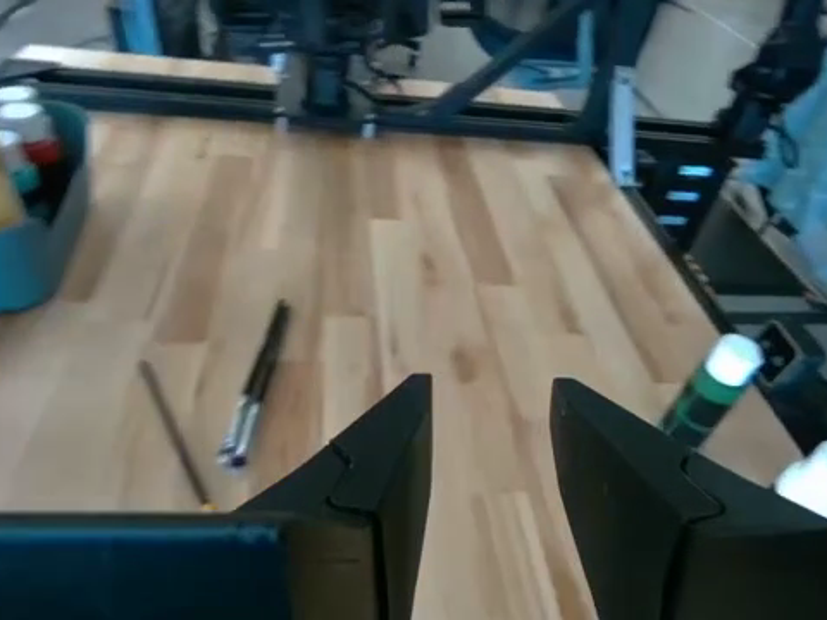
Prompt: If a right-to-left scan line sweeps across the photo, does it pass the gripper before or after the brushes?
Response: before

Prompt: Is the brushes lost if only the right half of the frame is kept?
Response: yes

Prompt: Would a gripper entering from the right border of the photo reach the white-capped green bottle near (710,386) sooner than one entering from the left border?
Response: yes

